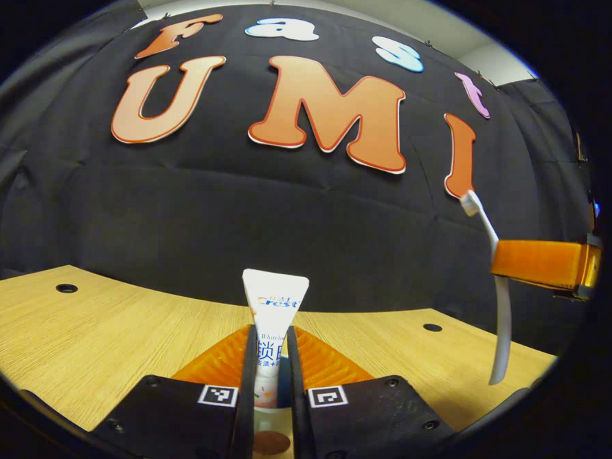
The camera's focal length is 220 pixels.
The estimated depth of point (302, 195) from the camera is 47 cm.
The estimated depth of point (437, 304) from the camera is 59 cm.
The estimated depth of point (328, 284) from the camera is 51 cm.
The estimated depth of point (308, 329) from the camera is 41 cm.
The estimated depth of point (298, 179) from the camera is 46 cm.
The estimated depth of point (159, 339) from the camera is 25 cm.
